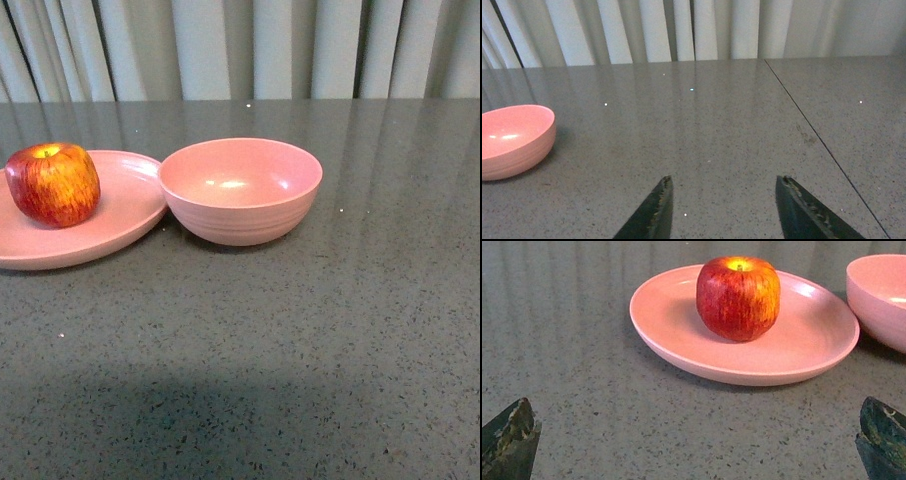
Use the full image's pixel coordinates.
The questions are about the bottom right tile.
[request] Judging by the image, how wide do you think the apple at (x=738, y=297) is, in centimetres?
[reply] It measures about 6.5 centimetres.
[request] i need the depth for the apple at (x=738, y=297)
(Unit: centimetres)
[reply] 29.6 centimetres or so.
